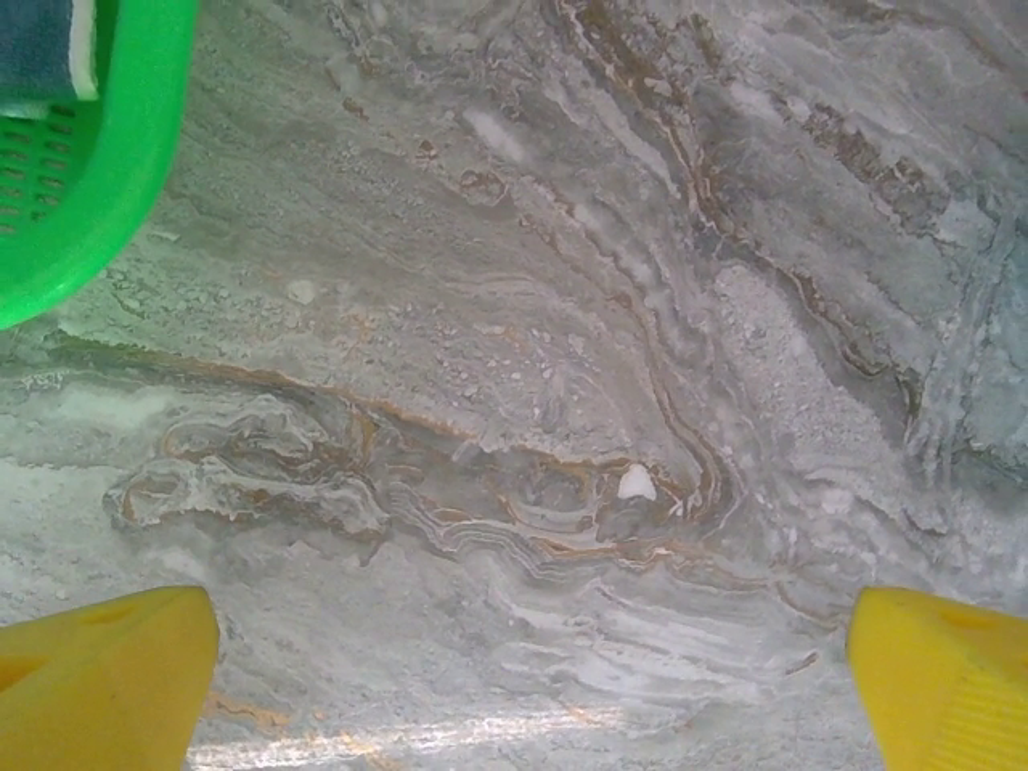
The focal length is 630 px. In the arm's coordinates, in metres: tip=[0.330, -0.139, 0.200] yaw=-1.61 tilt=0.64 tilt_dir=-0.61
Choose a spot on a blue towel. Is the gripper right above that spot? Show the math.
Blue towel: pixel (40, 48)
Where the gripper would land: (366, 501)
Offset right in the image ≈ -0.109 m
Offset up in the image ≈ 0.148 m
Image right, in the arm's axes = (cos(yaw), sin(yaw)) = (cos(-1.61), sin(-1.61)) = (-0.039, -0.999)
Image up, in the arm's axes = (-sin(yaw), cos(yaw)) = (0.999, -0.039)
Move = offset right · image right + offset up · image up = -0.109 · (-0.039, -0.999) + 0.148 · (0.999, -0.039) = (0.152, 0.103) m
New position = tip + move = (0.330, -0.139) + (0.152, 0.103) = (0.482, -0.036) m
Distance to move = √(0.152² + 0.103²) = 0.184 m
Lined up (within 0.02 m)? 0.184 ≥ 0.02, so no
